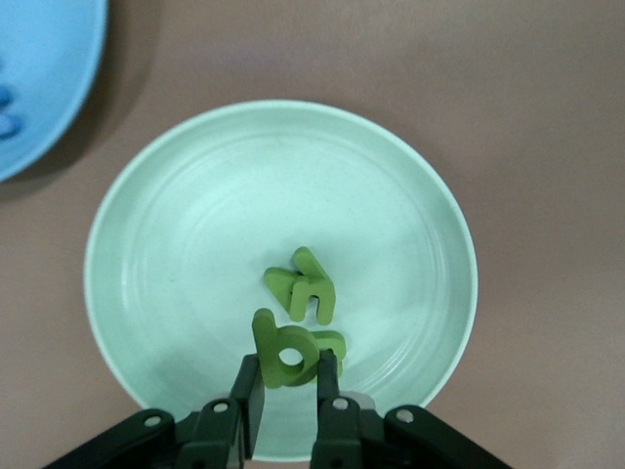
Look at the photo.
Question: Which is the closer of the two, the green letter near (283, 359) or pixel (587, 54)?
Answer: The green letter near (283, 359)

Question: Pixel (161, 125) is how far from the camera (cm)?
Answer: Around 19.5 centimeters

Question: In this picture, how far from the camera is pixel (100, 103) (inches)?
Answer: Around 7.5 inches

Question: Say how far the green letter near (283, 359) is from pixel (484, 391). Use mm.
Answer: Around 155 millimeters

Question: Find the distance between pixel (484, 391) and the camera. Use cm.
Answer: Around 23.9 centimeters

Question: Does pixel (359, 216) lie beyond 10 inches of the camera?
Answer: No

